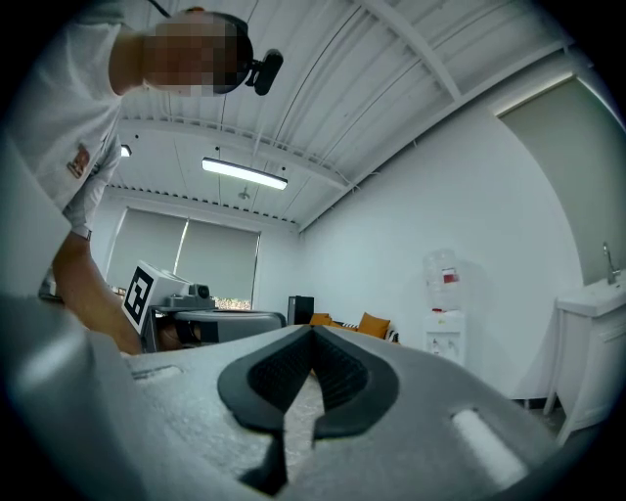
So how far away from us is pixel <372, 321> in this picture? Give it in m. About 1.545 metres
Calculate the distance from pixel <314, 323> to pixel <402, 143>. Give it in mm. About 2952 millimetres
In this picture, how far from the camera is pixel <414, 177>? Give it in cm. About 143.0 centimetres
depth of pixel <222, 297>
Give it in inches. About 108.7 inches
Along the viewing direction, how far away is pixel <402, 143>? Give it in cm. About 142.5 centimetres
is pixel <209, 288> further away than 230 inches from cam No
